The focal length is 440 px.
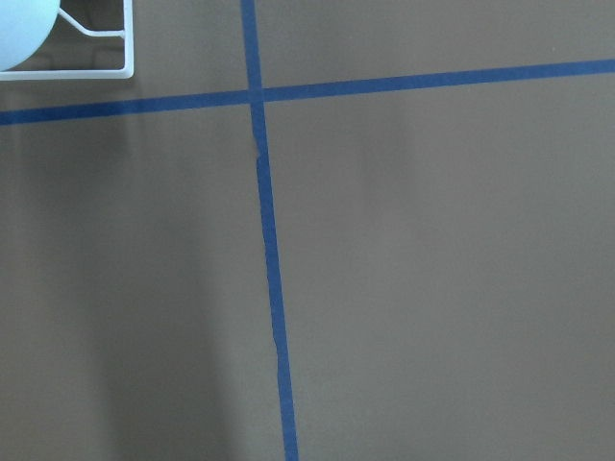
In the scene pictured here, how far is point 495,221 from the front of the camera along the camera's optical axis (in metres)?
0.333

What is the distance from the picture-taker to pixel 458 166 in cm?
33.0

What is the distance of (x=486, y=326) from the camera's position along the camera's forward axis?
336mm

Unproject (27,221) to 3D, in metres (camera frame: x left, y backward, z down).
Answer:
(0.200, -0.315, -0.005)

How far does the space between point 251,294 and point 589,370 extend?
0.266 meters

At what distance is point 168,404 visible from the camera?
1.066 ft

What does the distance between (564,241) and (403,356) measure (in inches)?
5.93

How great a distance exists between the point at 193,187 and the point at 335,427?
0.678ft

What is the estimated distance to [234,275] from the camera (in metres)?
0.324

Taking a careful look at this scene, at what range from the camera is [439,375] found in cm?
33.5

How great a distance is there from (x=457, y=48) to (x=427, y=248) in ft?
0.490

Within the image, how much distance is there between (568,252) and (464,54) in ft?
0.553

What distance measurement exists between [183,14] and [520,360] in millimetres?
357

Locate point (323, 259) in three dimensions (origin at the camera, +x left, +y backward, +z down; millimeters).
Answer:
(-11, -327, 23)

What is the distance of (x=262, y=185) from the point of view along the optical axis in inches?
12.72

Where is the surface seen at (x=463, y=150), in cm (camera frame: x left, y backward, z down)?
(-11.5, -33.0, -5.9)

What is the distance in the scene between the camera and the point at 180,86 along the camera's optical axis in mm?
317

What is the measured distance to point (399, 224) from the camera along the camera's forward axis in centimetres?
32.9
